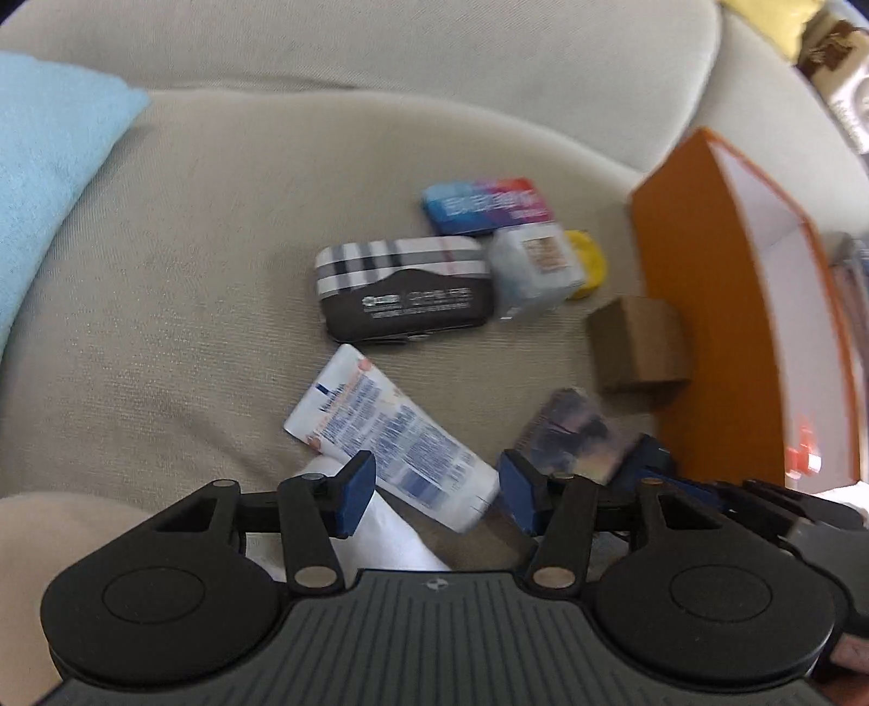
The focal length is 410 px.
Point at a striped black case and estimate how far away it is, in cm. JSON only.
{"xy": [405, 288], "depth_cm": 21.7}
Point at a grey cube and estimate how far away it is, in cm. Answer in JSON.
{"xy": [535, 266], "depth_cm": 22.1}
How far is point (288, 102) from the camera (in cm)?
27.1
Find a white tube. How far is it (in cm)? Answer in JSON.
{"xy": [391, 440], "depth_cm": 20.7}
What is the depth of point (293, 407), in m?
0.201
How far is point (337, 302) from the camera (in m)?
0.209
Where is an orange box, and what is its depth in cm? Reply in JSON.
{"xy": [723, 304], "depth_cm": 22.0}
